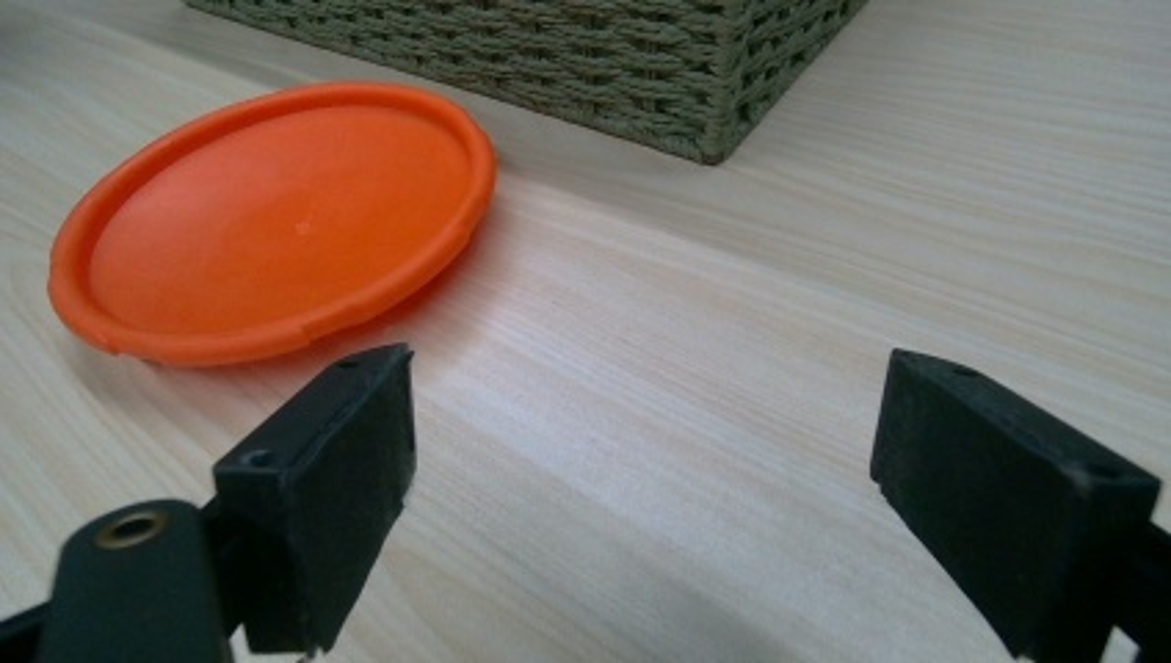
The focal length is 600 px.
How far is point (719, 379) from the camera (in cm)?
17.3
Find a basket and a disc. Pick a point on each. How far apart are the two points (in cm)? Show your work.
Basket: pixel (581, 56), depth ≈ 23.8 cm
Disc: pixel (272, 216), depth ≈ 22.8 cm
Offset in the image plane ≈ 13.5 cm
Depth offset = 23.8 - 22.8 = 1.0 cm
Total distance = √(offset in the image plane² + depth offset²) = √(13.5² + 1.0²) = 13.5 cm
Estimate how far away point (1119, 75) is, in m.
0.259
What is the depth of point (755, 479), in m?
0.153
